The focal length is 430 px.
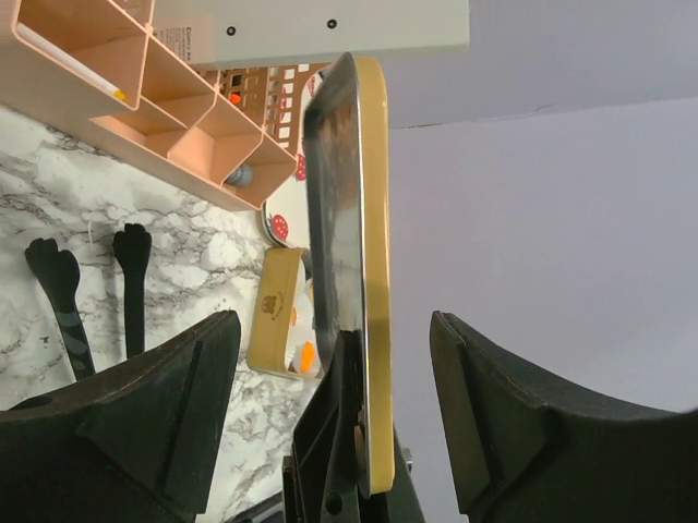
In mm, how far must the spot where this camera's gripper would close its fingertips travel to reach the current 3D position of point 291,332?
536

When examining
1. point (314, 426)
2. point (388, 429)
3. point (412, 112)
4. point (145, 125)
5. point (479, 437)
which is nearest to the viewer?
point (479, 437)

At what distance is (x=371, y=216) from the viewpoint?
0.483 feet

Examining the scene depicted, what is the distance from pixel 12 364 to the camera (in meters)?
0.305

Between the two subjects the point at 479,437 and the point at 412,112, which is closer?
the point at 479,437

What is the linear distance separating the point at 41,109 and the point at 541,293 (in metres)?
0.783

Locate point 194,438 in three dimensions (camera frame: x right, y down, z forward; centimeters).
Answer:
(-4.0, 4.3, 10.6)

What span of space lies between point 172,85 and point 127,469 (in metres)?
0.377

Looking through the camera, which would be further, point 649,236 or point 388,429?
point 649,236

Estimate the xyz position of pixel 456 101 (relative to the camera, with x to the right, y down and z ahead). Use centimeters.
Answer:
(20.8, -33.1, 85.2)

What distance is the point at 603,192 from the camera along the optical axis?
80.5 centimetres

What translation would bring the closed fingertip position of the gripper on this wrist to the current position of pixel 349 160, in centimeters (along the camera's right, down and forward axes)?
(0.6, -5.9, 1.4)

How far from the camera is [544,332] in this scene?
788mm

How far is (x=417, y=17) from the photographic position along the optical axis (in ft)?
1.124

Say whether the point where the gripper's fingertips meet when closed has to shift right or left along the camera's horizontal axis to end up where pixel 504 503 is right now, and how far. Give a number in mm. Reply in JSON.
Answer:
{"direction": "right", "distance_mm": 35}

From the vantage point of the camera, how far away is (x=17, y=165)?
1.010 feet

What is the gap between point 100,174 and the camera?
37.2 cm

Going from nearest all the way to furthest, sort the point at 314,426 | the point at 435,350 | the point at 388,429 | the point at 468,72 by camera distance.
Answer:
1. the point at 435,350
2. the point at 388,429
3. the point at 314,426
4. the point at 468,72

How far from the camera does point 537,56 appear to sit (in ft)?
2.299

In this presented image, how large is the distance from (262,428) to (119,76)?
489 millimetres

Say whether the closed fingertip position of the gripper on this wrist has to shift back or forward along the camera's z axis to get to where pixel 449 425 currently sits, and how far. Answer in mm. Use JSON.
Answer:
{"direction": "back", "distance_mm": 28}

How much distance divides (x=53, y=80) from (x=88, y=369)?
21.2cm

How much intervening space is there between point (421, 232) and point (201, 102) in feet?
1.955

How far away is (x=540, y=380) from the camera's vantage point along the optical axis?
0.084 metres

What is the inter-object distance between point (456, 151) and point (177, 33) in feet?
2.197

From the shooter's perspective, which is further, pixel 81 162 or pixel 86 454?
pixel 81 162

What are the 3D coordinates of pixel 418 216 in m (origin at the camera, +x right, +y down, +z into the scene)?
(0.140, -0.108, 0.914)
